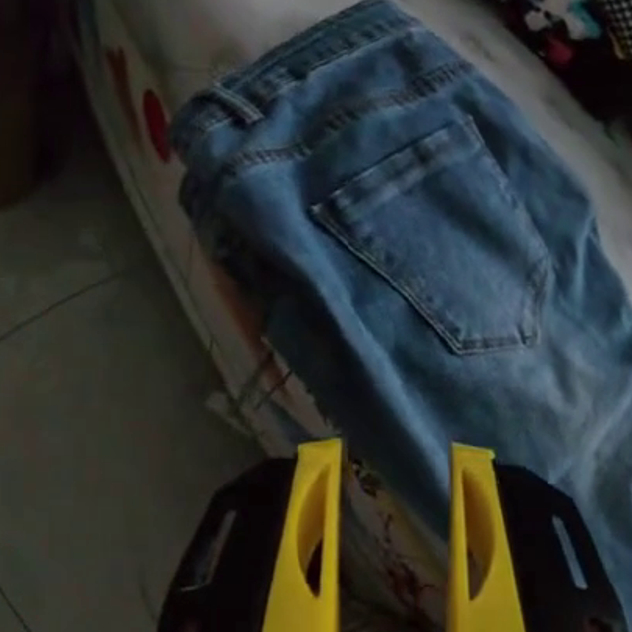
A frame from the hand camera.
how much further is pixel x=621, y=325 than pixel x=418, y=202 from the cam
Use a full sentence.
Relative to pixel x=418, y=202, pixel x=621, y=325 is further back by 2.4 in.
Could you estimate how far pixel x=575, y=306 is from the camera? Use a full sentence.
Pixel x=575, y=306 appears at a camera distance of 15.0 in.
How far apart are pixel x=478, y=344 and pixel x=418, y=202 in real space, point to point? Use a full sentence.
As the crow flies, pixel x=478, y=344 to pixel x=418, y=202 is 4.6 in.
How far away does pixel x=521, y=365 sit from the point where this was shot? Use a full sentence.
The range from the camera to pixel x=521, y=365 is 12.7 in.
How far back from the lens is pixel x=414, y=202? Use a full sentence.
The range from the camera to pixel x=414, y=202 is 13.0 in.
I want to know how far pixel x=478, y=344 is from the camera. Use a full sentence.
The camera is separated from pixel x=478, y=344 by 12.2 in.
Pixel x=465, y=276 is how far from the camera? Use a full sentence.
The range from the camera to pixel x=465, y=276 is 12.9 in.
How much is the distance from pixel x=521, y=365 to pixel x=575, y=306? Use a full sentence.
The segment joining pixel x=521, y=365 and pixel x=575, y=306 has a length of 4.6 in.
